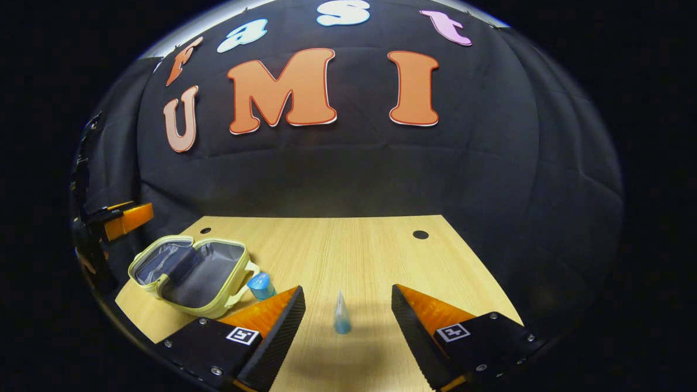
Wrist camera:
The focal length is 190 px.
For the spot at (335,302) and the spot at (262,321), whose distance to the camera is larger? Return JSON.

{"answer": "spot at (335,302)"}

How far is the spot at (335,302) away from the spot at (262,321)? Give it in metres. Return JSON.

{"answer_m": 0.301}

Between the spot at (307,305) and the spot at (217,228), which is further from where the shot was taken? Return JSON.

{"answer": "spot at (217,228)"}

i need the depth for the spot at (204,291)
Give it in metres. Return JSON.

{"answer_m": 0.309}

